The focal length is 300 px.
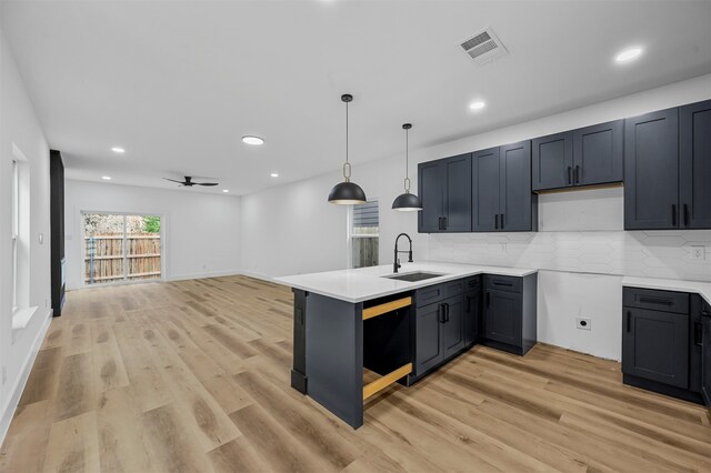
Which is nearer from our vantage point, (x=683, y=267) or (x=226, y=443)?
(x=226, y=443)

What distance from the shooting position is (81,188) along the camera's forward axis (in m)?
7.41

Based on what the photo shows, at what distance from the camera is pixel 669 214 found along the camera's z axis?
8.63 feet

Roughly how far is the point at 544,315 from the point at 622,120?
2253mm

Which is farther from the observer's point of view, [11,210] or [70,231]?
[70,231]

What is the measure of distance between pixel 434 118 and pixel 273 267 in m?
6.24

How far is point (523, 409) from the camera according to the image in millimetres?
2334

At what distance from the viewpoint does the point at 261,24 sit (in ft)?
6.63

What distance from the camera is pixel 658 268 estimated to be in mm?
2918

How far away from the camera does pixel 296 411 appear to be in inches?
91.4

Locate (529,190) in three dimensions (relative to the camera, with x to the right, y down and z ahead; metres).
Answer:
(2.01, -0.53, 3.44)

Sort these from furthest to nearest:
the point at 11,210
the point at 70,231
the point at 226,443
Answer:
the point at 70,231 → the point at 11,210 → the point at 226,443

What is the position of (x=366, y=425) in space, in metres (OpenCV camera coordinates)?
(0.08, 1.36, 2.14)

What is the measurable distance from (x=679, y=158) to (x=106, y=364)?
5820mm

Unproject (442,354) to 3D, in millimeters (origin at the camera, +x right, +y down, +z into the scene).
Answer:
(873, 1184, 2988)

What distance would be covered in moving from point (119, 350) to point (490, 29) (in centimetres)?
487

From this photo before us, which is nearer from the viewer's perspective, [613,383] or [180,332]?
[613,383]

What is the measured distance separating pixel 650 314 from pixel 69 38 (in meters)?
5.07

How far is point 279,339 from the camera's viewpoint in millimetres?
3879

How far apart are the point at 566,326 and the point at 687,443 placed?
1634mm

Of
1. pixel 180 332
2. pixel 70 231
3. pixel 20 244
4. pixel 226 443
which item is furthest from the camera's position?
pixel 70 231

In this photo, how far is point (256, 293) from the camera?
6.72 m

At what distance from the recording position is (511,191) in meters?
3.59
